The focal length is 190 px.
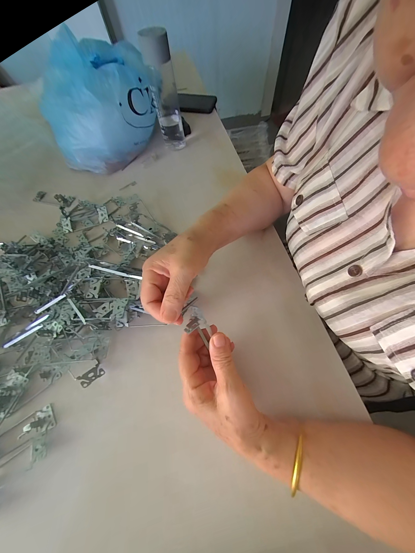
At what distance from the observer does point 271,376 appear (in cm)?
29.2

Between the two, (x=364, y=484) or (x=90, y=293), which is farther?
(x=90, y=293)

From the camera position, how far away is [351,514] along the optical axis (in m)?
0.18

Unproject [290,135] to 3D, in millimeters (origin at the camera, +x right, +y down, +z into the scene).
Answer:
(118, -201, 276)

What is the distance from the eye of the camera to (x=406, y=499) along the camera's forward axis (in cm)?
18.1

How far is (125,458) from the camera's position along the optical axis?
0.861 ft

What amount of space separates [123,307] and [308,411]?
302mm

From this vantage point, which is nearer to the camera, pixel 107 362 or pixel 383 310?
pixel 383 310

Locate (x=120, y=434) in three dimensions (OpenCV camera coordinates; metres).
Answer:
(-0.124, 0.224, 0.275)

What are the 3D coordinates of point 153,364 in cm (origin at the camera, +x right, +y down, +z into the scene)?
(-8.6, 14.2, 31.1)

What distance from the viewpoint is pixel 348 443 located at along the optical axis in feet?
0.72

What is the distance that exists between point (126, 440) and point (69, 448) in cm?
7.7

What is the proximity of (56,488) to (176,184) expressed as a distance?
1.948ft

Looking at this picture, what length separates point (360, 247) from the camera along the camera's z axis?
20.7 centimetres

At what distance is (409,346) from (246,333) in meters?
0.19

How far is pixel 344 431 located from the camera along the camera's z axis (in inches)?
9.25

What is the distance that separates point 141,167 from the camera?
0.50 meters

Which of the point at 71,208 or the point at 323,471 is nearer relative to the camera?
the point at 323,471

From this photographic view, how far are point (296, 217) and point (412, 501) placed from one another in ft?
1.00

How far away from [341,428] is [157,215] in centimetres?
54.8

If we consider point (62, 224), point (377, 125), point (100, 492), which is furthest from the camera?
point (62, 224)

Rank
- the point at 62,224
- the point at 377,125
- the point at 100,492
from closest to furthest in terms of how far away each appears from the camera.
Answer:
the point at 377,125, the point at 100,492, the point at 62,224

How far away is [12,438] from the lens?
272 millimetres
